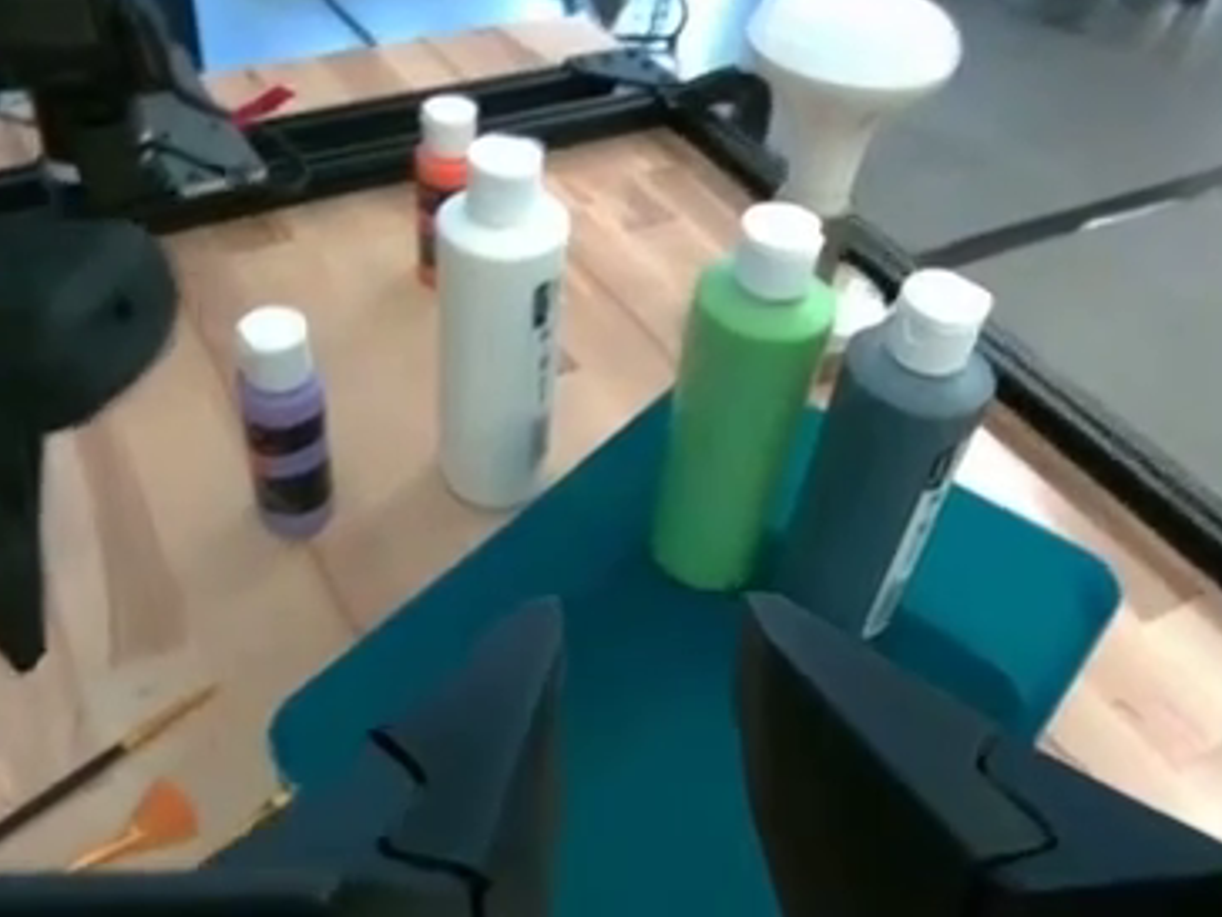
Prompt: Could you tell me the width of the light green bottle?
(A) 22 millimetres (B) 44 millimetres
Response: B

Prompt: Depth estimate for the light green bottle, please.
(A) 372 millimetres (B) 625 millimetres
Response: A

